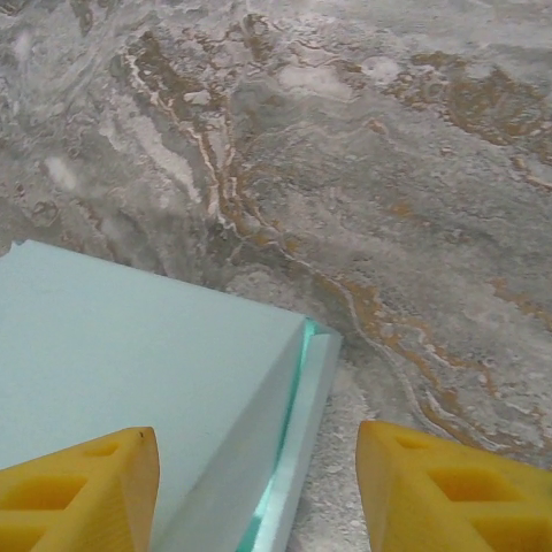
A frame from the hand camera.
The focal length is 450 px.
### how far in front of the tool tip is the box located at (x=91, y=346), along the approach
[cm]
5.8

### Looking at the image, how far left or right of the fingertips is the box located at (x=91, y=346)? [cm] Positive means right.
-5.5

